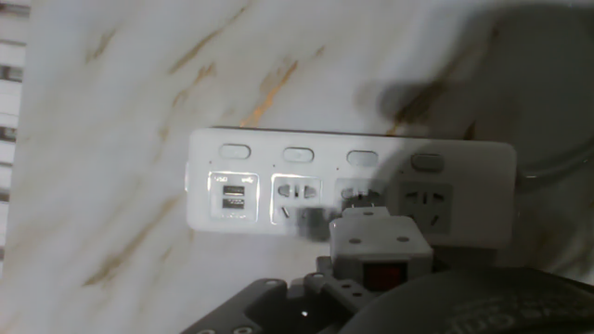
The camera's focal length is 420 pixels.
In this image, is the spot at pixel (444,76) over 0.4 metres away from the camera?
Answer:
No
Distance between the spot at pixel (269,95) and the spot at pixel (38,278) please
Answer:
Around 0.222 metres.
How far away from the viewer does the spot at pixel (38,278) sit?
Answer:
Its depth is about 0.317 metres.
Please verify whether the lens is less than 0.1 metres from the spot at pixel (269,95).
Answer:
No
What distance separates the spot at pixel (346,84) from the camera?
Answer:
0.304 metres, roughly.
